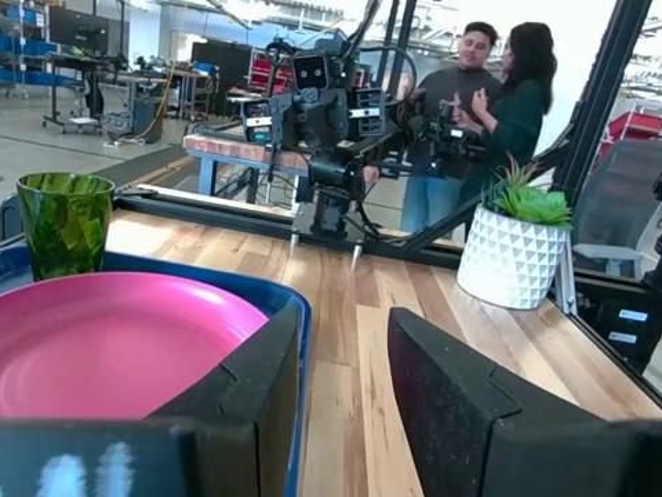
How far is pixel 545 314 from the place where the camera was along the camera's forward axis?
0.666 metres

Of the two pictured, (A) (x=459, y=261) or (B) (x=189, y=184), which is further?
(B) (x=189, y=184)

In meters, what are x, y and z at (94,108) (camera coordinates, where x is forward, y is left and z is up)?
(4.782, 2.615, 1.547)

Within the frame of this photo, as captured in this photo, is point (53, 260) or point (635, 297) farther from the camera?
point (635, 297)

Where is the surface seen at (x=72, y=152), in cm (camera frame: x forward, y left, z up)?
(434.0, 260.3, 96.5)

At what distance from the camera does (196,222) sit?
0.758 meters

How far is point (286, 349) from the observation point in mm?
82

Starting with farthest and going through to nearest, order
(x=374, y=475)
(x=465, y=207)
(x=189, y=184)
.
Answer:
(x=189, y=184) > (x=465, y=207) > (x=374, y=475)

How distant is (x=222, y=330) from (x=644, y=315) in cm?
73.7

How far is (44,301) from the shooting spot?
385 mm

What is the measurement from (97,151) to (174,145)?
0.785 meters

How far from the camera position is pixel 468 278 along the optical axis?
2.253ft

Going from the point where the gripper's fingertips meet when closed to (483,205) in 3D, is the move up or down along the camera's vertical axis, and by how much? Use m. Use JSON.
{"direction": "up", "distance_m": 0.084}

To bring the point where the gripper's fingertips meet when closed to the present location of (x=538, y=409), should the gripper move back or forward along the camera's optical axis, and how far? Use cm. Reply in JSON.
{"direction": "back", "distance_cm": 4.7}

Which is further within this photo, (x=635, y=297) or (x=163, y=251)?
(x=635, y=297)

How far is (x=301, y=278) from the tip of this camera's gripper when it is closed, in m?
0.512

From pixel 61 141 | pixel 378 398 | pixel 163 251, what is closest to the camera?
pixel 378 398

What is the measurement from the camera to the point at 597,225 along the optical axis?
2072 millimetres

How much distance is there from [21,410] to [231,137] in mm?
1721

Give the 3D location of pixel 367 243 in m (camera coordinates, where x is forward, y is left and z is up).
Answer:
(0.770, -0.061, 0.008)

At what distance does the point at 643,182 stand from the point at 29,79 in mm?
5026

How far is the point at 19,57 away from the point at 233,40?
2048 mm

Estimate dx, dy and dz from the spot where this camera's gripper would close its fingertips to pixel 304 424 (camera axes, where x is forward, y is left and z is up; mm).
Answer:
(237, 26, -118)

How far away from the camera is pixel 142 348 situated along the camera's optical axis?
380mm

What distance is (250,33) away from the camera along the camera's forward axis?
4624mm

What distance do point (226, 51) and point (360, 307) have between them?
189.21 inches

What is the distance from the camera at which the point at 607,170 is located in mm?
2066
